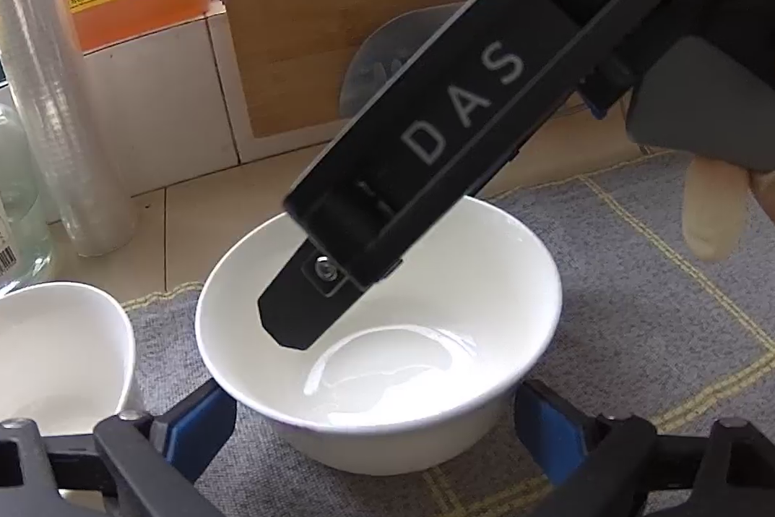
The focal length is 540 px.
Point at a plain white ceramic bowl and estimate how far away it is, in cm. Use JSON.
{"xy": [383, 343], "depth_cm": 20.2}
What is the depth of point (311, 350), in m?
0.20
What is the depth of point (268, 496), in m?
0.16
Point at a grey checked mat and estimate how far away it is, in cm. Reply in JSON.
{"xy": [707, 294], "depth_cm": 21.4}
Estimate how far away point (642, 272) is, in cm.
23.2
